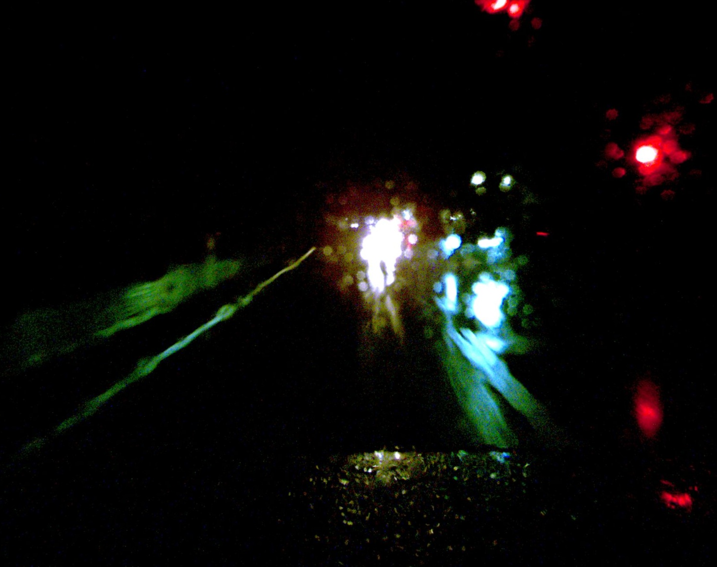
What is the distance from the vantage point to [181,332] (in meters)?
6.67

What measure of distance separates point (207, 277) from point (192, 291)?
2.29 feet

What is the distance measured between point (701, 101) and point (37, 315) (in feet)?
42.9

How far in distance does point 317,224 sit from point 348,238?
24204 millimetres

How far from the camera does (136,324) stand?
20.6ft

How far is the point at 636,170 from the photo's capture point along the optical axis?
1008cm

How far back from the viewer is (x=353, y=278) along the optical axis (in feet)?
41.8

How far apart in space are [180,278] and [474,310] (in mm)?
5374

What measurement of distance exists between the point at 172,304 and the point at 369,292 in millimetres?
4447

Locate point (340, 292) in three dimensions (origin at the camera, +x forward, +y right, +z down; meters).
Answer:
(10.40, -0.42, 0.20)

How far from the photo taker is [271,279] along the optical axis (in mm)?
12242

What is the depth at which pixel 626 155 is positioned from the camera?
33.0 meters

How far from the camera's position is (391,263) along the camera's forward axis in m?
16.6

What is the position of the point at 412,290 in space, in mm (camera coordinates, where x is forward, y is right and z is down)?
(10501, 1294, 153)

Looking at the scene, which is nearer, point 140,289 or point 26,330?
point 26,330

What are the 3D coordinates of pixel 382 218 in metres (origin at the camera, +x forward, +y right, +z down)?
(47.52, 2.60, -7.18)

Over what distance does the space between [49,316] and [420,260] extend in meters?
48.8

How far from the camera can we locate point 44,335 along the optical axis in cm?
448

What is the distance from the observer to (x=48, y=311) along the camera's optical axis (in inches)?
178
